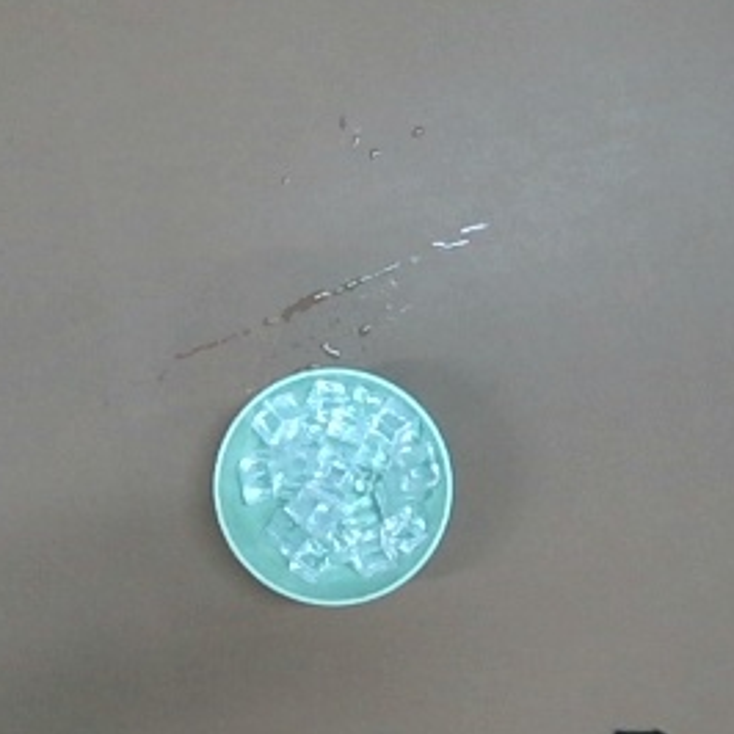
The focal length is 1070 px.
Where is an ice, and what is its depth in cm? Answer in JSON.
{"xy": [335, 484], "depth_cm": 61.7}
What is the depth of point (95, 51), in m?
0.640
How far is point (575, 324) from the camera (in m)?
0.645
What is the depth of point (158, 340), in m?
0.648
